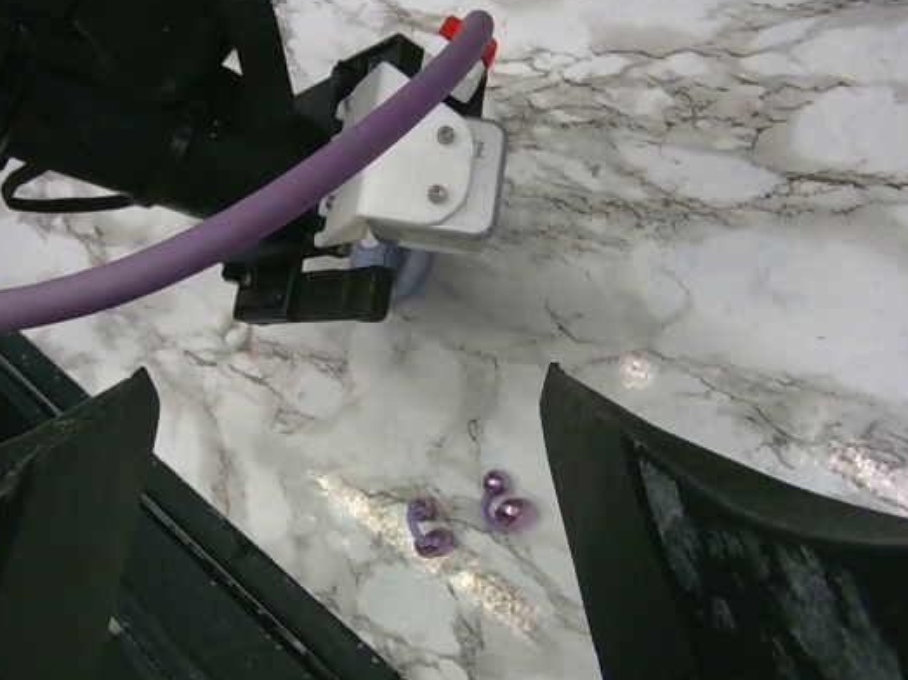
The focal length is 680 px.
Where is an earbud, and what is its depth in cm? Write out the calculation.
Pixel: (436, 542)
Edge pixels: (410, 503), (442, 554)
Size in the image = sqrt((442 - 410)^2 + (554 - 503)^2) = 60 px
Real size: about 2.9 cm
Depth = focal length * real size / size in the image = 680 * 2.9 / 60 = 32.9 cm
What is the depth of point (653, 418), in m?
0.317
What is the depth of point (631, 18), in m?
0.377
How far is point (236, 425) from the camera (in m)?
0.420
